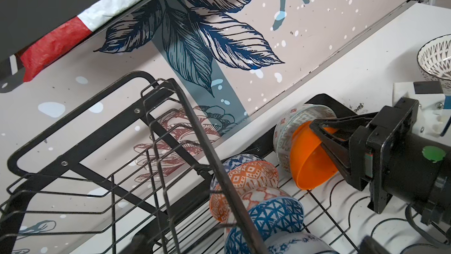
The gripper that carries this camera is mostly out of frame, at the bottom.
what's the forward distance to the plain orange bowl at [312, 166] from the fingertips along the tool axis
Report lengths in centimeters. About 19.1cm, forward only.
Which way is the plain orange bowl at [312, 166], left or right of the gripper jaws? Looks like right.
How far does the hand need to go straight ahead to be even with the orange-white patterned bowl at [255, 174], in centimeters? It's 18.2cm.
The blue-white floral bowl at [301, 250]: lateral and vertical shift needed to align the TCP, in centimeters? Adjust 5.2cm to the right and 11.4cm down.
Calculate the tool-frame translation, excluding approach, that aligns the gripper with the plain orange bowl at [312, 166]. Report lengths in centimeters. Move the gripper 9.3cm to the right and 10.6cm down.
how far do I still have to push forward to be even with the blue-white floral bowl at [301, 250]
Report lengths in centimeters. 7.6cm or so.
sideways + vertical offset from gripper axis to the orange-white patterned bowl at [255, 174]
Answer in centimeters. You'd move 0.9cm to the right and 11.1cm down.
